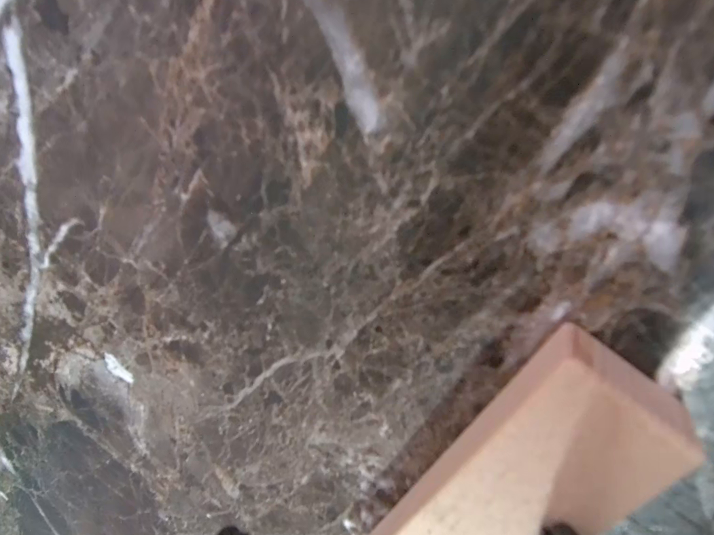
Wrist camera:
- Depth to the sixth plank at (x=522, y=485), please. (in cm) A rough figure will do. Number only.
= 9
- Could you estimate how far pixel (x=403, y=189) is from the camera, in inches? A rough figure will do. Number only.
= 4
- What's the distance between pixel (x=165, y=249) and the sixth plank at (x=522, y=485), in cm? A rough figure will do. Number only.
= 10
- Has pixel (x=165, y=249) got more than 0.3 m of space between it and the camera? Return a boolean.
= false
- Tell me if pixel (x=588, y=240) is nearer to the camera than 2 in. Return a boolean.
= false
